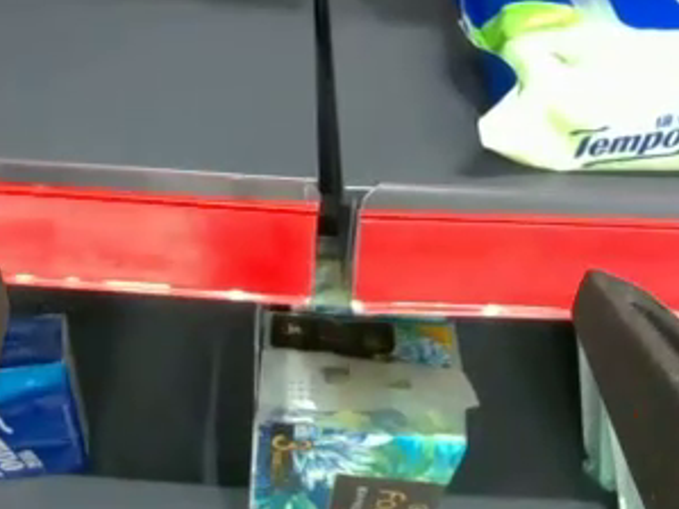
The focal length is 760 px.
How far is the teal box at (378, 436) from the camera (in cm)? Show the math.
Real span ≈ 13.0 cm
Opposite edges: (255, 427), (466, 443)
Apparent span = √((466 − 255)² + (443 − 427)²) = 212 px
Distance from the camera = focal length × real span / apparent span = 760 × 13.0 / 212 = 46.6 cm
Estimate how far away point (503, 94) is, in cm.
29.2
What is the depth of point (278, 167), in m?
0.282
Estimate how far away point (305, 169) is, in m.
0.281
